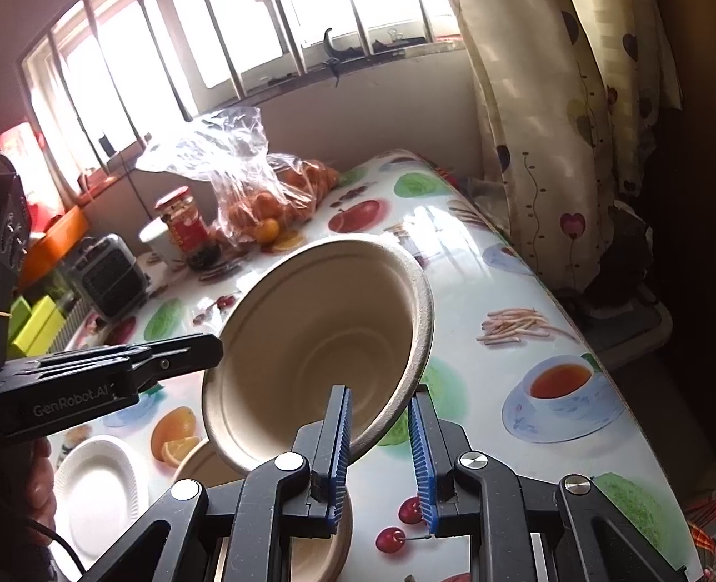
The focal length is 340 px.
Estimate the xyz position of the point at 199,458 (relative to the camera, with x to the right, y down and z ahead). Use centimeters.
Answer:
(-10.1, 10.3, 17.9)

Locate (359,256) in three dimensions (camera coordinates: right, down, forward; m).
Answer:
(0.001, -0.018, 0.180)

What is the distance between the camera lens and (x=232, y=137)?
532mm

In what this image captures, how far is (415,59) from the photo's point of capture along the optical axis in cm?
58.6

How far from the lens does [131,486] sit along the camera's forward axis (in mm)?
224

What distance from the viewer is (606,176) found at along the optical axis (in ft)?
1.379

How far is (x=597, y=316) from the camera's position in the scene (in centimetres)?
57.7

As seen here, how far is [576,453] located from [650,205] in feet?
2.584

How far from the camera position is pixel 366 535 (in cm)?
17.7

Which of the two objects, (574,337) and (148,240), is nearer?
(574,337)

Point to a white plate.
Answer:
[99,485]

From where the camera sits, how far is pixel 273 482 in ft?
0.223

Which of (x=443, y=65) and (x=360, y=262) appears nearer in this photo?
(x=360, y=262)

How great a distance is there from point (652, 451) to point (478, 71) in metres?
0.510

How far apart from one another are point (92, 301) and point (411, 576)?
602 mm

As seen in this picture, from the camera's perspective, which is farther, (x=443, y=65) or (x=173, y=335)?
(x=443, y=65)

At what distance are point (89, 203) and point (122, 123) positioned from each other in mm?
233

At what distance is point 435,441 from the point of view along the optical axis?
0.275 ft
